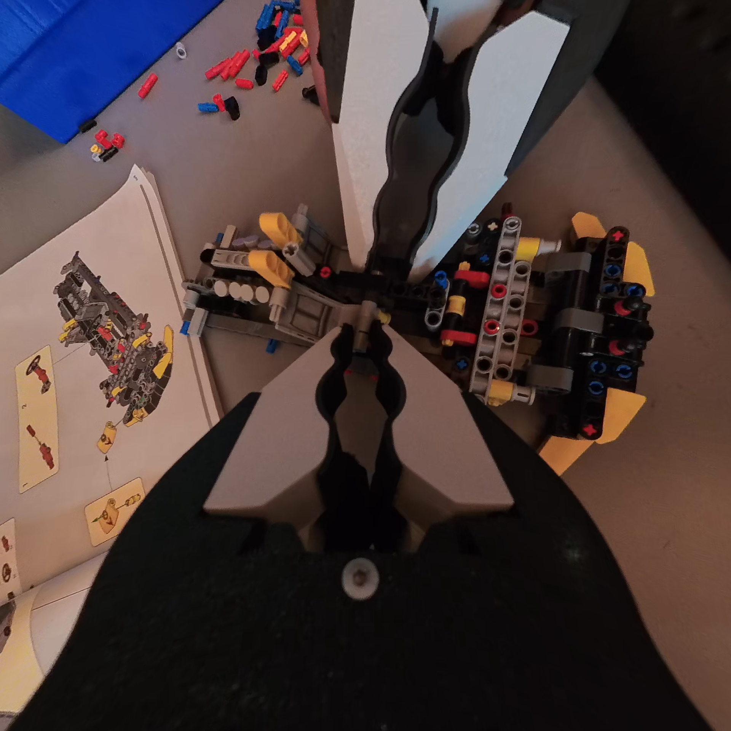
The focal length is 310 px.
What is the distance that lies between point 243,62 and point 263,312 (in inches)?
8.72

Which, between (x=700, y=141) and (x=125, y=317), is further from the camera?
(x=125, y=317)

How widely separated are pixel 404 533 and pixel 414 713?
0.107m

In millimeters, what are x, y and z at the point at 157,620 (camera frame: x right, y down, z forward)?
(-30, 37, 45)

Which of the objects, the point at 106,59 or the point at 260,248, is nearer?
the point at 260,248

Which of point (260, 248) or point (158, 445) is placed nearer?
point (260, 248)

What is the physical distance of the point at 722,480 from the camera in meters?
0.117

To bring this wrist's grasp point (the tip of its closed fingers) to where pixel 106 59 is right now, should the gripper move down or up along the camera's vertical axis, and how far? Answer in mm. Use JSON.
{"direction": "up", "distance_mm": 241}

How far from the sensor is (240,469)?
0.072m

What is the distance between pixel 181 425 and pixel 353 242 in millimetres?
143

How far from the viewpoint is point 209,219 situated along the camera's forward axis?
0.216 m

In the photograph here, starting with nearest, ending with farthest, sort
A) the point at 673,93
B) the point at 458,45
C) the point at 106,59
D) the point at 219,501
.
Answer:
the point at 219,501
the point at 458,45
the point at 673,93
the point at 106,59

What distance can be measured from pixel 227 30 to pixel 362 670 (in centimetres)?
40.7

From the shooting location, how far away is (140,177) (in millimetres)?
233

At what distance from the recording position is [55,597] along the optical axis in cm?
15.6

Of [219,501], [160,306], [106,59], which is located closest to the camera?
[219,501]

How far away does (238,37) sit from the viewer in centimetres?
25.3

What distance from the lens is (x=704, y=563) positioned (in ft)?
0.371

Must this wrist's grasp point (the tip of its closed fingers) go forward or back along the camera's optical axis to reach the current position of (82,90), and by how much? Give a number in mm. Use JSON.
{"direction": "forward", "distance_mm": 111}

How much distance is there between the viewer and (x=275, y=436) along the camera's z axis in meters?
0.081

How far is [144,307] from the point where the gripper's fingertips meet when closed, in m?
0.165

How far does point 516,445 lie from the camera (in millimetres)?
78

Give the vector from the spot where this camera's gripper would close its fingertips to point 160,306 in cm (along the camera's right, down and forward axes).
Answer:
(-13.9, -2.6, 5.5)

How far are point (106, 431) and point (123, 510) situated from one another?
0.051 metres

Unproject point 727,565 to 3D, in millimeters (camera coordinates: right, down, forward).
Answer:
(131, 73, 111)

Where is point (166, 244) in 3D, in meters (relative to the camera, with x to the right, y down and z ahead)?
(-0.142, -0.086, 0.218)

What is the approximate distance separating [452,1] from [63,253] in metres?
0.310
